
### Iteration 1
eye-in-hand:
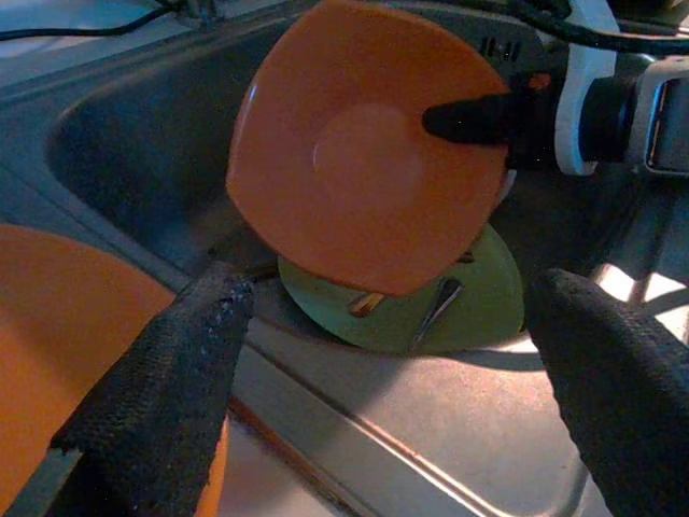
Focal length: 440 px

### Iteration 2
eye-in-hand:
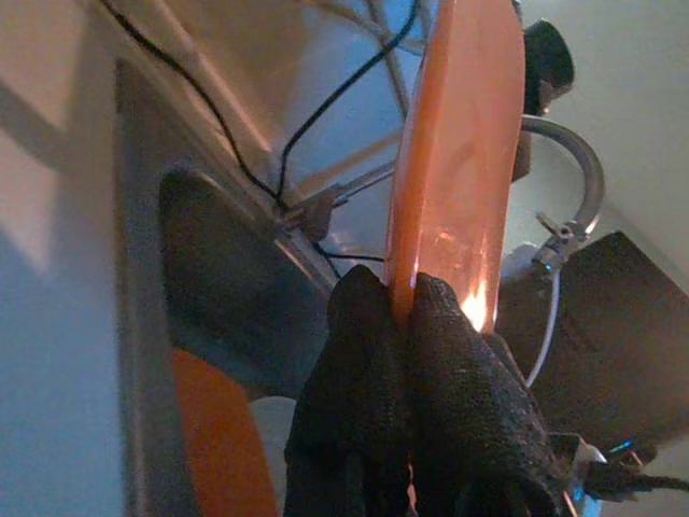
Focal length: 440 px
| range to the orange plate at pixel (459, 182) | 167 millimeters |
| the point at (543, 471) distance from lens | 56 millimeters |
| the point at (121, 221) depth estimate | 212 millimeters |
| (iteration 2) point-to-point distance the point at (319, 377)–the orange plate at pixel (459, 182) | 121 millimeters |
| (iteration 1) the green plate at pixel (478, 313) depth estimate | 377 millimeters |
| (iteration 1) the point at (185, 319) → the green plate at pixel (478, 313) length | 335 millimeters |
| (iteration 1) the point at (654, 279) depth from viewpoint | 216 millimeters |
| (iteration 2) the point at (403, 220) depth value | 84 millimeters |
